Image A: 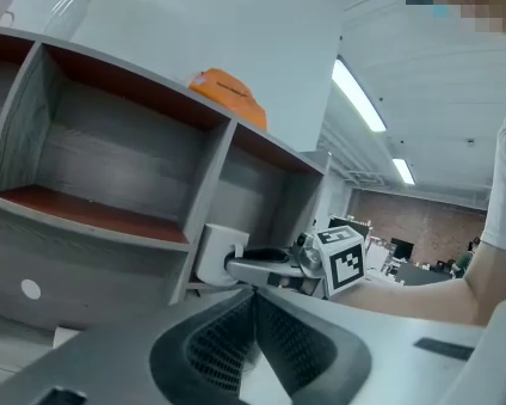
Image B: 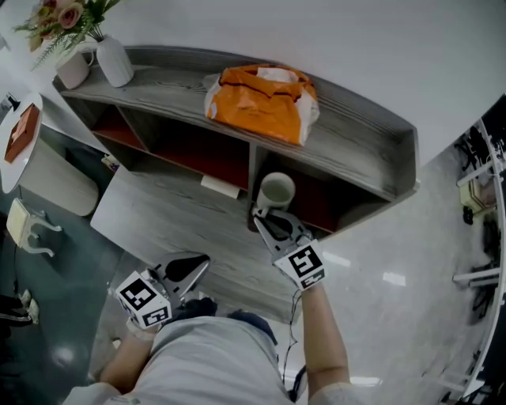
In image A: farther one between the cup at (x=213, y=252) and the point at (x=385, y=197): the point at (x=385, y=197)
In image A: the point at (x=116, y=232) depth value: 21.0 cm
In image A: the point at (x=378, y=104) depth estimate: 202.0 cm
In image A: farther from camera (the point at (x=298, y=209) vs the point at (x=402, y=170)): the point at (x=402, y=170)
